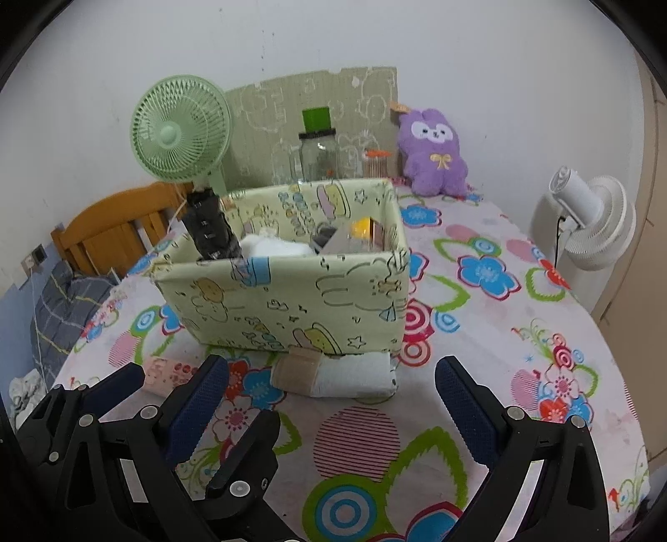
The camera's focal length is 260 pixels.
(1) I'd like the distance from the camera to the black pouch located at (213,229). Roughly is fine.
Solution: 17 centimetres
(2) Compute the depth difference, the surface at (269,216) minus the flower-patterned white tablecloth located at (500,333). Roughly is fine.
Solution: 9 centimetres
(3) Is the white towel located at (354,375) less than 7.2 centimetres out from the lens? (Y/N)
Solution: N
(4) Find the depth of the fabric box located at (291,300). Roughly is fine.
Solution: 17 centimetres
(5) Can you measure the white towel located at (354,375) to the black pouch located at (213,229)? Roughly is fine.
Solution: 15 centimetres
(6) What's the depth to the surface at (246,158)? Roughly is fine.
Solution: 57 centimetres
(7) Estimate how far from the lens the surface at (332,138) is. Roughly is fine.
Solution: 43 centimetres
